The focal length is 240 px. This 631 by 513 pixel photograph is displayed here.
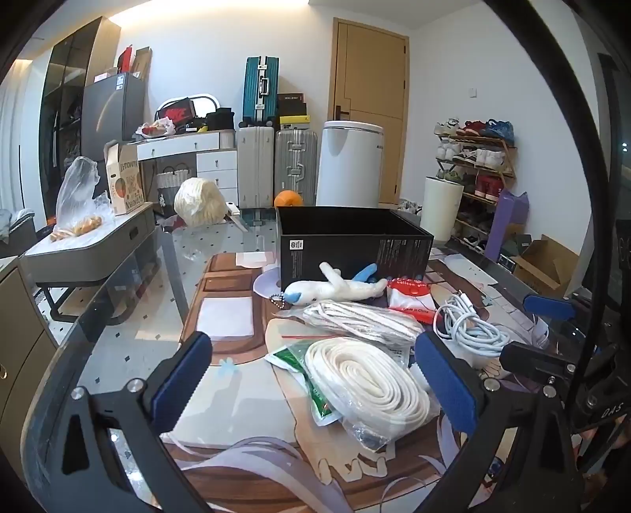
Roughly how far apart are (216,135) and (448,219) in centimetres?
182.7

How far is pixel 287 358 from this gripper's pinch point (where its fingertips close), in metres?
0.06

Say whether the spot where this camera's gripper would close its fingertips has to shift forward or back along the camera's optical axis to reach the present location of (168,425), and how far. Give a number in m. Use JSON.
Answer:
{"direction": "back", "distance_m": 0.075}

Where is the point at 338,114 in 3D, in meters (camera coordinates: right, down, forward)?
(0.249, -1.515, 2.149)

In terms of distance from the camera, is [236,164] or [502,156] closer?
[502,156]

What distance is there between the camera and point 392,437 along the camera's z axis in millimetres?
102

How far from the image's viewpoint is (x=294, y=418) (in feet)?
0.45

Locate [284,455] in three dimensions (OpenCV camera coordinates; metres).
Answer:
(-0.018, 0.116, 0.111)

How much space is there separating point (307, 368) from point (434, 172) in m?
2.45

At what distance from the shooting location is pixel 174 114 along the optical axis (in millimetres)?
1605

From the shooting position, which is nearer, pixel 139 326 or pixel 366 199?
pixel 139 326

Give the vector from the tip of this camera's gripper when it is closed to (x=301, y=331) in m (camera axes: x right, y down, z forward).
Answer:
(-0.012, 0.029, 0.086)

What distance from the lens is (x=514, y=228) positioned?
3.732ft

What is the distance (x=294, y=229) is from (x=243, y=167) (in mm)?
1702

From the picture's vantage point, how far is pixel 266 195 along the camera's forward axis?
76.19 inches

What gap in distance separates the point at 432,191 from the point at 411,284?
254mm

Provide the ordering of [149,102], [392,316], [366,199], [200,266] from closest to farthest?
[392,316]
[200,266]
[366,199]
[149,102]

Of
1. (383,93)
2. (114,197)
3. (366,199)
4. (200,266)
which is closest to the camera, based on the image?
(200,266)

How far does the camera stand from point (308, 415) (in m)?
0.14

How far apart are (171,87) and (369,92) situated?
204.9cm

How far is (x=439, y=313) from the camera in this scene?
8.17 inches

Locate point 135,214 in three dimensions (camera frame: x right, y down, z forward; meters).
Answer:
(-0.808, -0.215, 0.863)

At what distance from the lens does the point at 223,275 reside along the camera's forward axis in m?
0.30

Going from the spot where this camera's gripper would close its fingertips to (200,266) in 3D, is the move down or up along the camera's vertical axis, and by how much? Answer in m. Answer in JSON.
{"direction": "up", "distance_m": 0.029}

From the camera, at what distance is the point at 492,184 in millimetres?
1220

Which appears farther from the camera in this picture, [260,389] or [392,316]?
[392,316]

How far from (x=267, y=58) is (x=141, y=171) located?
141.3 cm
